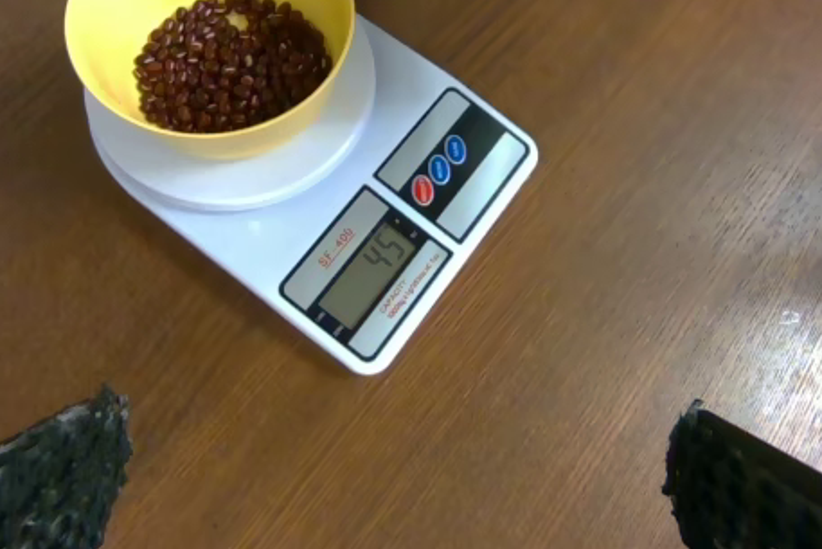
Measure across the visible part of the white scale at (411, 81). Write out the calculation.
Actual size ~ 15.2 cm
Opposite edges: (214, 260), (387, 35)
Size in pixels = sqrt((387 - 214)**2 + (260 - 35)**2) = 284 px
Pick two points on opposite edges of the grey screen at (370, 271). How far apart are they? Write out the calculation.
Actual size ~ 5.0 cm
Opposite edges: (335, 316), (400, 234)
Size in pixels = sqrt((400 - 335)**2 + (316 - 234)**2) = 105 px
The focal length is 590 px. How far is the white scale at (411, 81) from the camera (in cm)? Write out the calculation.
Depth = focal length * actual size / size in pixels = 590 * 15.2 / 284 = 31.6 cm
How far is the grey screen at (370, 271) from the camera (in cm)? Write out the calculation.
Depth = focal length * actual size / size in pixels = 590 * 5.0 / 105 = 28.1 cm
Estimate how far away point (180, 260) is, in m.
0.297
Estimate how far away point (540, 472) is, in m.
0.275
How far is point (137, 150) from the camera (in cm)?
27.6
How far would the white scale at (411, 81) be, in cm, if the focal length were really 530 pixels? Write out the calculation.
Depth = focal length * actual size / size in pixels = 530 * 15.2 / 284 = 28.4 cm
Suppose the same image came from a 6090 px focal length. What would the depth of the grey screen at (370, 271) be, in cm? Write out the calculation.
Depth = focal length * actual size / size in pixels = 6090 * 5.0 / 105 = 290.0 cm
